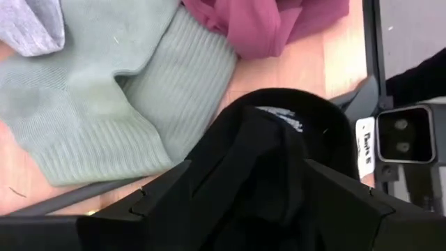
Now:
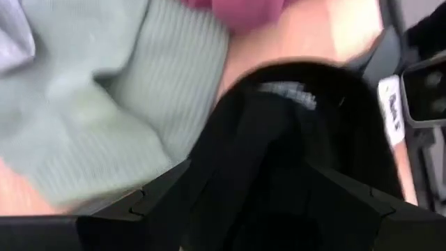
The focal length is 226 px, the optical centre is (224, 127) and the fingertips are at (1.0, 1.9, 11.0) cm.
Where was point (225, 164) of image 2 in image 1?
[217, 169]
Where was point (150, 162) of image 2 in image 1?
[150, 158]
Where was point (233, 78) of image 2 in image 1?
[235, 96]
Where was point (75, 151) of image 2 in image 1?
[83, 139]
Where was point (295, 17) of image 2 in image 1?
[295, 52]
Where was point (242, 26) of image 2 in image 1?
[250, 54]
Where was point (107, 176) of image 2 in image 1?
[109, 165]
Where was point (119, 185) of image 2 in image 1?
[119, 174]
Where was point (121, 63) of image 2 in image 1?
[139, 66]
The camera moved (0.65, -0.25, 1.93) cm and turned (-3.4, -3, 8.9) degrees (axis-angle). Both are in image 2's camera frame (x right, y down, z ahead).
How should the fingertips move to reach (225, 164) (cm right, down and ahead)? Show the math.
Same point in image 1: (217, 169)
Lens distortion: small
With the camera's turn undone = (217, 169) rotated by (3.4, 3, -8.9) degrees = (234, 155)
Shift in x = 234 - 225 = 9 px, too small to triangulate
Estimated depth ≈ 12.8 cm
Right of the camera = (x - centre x) × depth / focal length = (225 - 224) × 12.8 / 226 = 0.1 cm
Down from the camera = (y - centre y) × depth / focal length = (164 - 127) × 12.8 / 226 = 2.1 cm
Offset = (right, down, depth) - fingertips = (0.1, 2.1, 12.8) - (1.0, 1.9, 11.0) = (-0.9, 0.2, 1.8) cm
Between the fingers? no
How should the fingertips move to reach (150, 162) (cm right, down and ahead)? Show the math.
Same point in image 1: (150, 158)
Lens distortion: small
With the camera's turn undone = (150, 158) rotated by (3.4, 3, -8.9) degrees = (168, 154)
Shift in x = 168 - 150 = 18 px
Pixels from centre = 168 - 224 = -56 px
Depth = (focal length × move right - pixels from centre × move ahead) / shift = (226 × 0.65 - (-56) × 1.93) / 18 = (146.9 - (-108.08)) / 18 = 254.98 / 18 = 14.2 cm
Right of the camera = (x - centre x) × depth / focal length = (150 - 224) × 14.2 / 226 = -4.6 cm
Down from the camera = (y - centre y) × depth / focal length = (162 - 127) × 14.2 / 226 = 2.2 cm
Offset = (right, down, depth) - fingertips = (-4.6, 2.2, 14.2) - (1.0, 1.9, 11.0) = (-5.6, 0.3, 3.2) cm
Between the fingers? no
